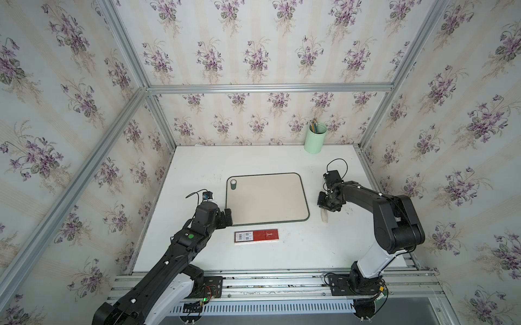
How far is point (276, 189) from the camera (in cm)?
102.1
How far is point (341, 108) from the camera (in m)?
1.096
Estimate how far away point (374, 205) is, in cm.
51.0
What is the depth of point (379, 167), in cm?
112.2
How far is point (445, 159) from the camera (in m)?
0.757
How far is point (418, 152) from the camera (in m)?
0.877
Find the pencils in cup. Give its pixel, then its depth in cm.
(313, 126), 110.9 cm
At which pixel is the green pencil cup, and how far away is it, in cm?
(314, 143), 114.4 cm
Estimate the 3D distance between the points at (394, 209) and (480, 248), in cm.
39.0
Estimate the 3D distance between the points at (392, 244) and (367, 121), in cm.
86.7
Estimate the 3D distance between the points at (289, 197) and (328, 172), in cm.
25.9
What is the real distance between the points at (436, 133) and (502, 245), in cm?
41.8
